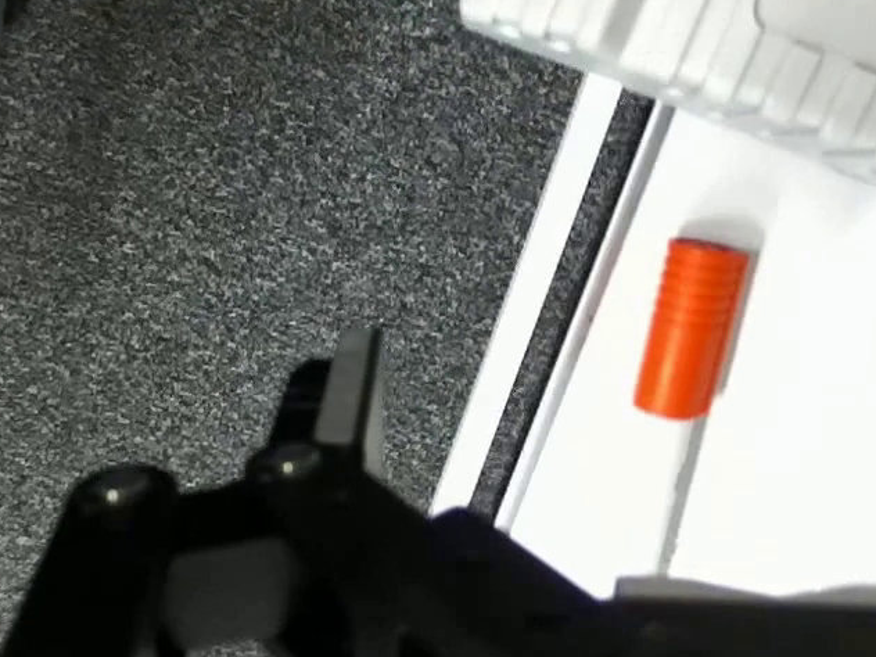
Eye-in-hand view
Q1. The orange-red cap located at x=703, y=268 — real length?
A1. 4.3cm

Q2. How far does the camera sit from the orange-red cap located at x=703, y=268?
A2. 22.0cm

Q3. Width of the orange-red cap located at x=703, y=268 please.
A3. 1.8cm

